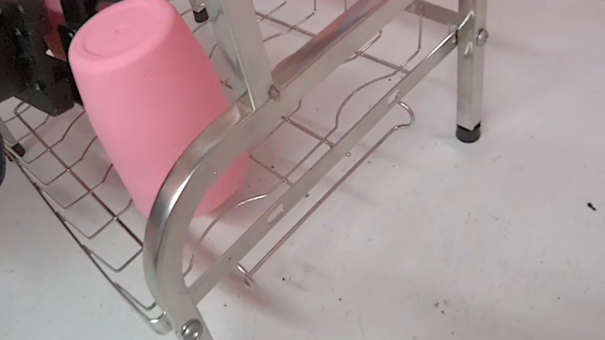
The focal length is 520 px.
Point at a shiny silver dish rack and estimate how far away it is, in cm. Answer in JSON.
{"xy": [320, 44], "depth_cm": 22.6}
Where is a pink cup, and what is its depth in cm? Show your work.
Pixel: (150, 89)
Edges: (94, 129), (210, 64)
Span in pixels = sqrt((210 - 94)^2 + (129 - 64)^2) = 133 px
Actual span: about 6.9 cm
Depth = focal length * actual span / span in pixels = 520 * 6.9 / 133 = 27.0 cm
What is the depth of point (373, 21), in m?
0.238
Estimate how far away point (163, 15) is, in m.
0.266
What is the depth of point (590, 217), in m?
0.302
